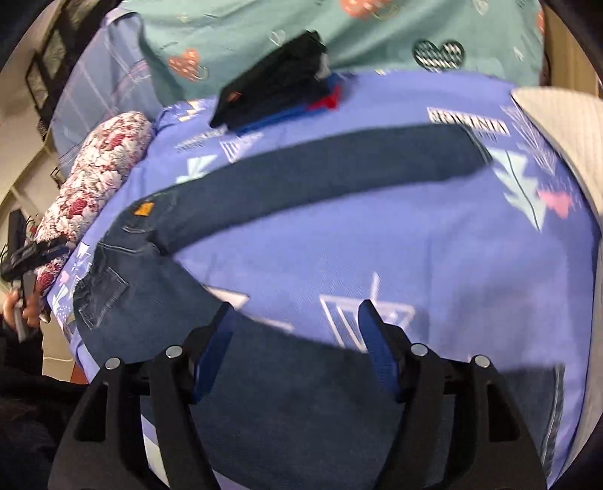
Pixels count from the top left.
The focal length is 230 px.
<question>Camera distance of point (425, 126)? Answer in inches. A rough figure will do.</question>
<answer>Roughly 12 in</answer>
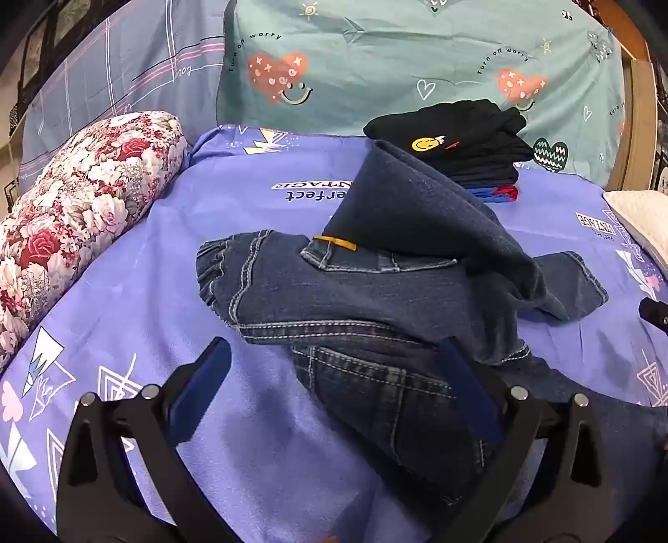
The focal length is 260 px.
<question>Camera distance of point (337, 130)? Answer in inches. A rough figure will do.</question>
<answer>Roughly 21 in</answer>
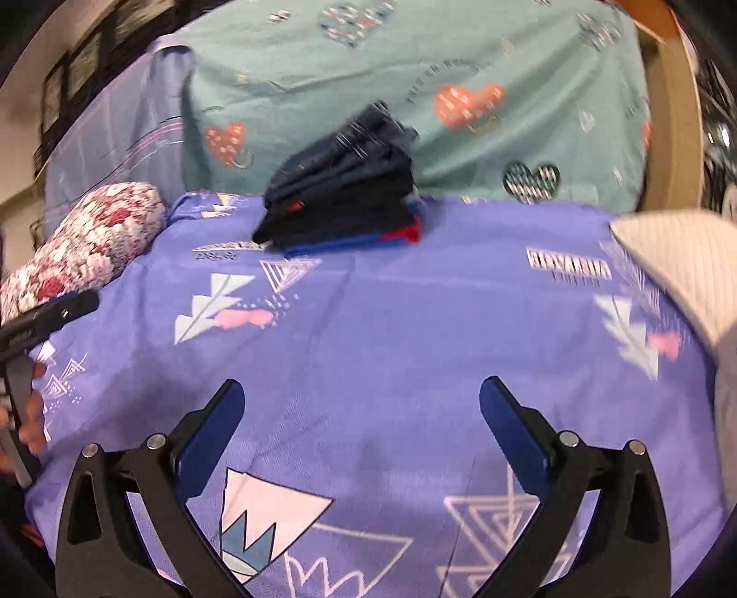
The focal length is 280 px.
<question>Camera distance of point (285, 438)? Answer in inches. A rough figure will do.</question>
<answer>Roughly 8 in</answer>
